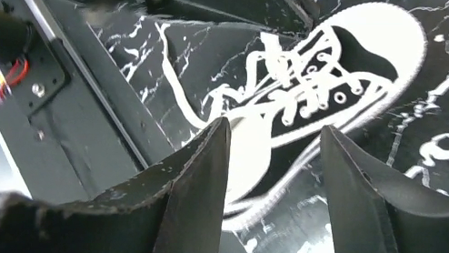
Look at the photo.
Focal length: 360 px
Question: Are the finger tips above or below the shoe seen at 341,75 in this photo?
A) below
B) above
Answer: A) below

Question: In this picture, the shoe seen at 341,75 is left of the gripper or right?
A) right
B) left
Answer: A) right

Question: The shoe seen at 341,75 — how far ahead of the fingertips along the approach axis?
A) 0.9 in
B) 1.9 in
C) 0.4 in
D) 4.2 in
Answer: D) 4.2 in

